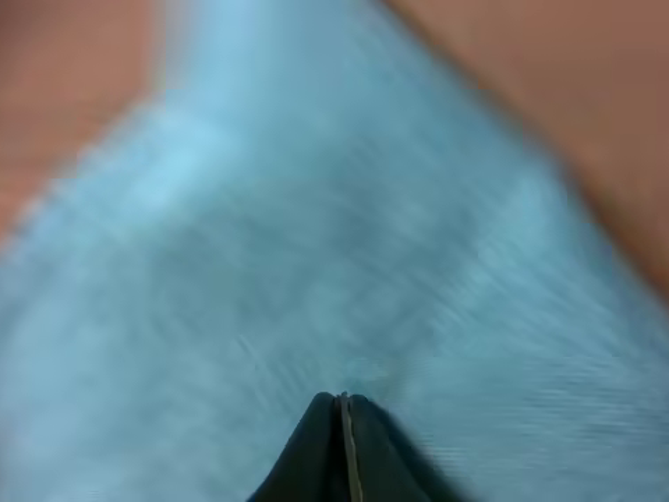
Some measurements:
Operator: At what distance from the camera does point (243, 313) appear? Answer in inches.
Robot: 6.5 inches
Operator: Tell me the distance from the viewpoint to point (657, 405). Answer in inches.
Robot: 3.7 inches
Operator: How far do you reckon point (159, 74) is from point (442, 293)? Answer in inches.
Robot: 8.3 inches
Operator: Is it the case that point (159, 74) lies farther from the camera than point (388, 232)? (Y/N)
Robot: Y
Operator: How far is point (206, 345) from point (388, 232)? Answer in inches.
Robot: 3.1 inches
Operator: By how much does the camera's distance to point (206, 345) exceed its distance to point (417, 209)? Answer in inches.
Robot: 1.0 inches
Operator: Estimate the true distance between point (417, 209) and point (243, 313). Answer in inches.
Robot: 2.8 inches
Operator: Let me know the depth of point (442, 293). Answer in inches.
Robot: 5.1 inches
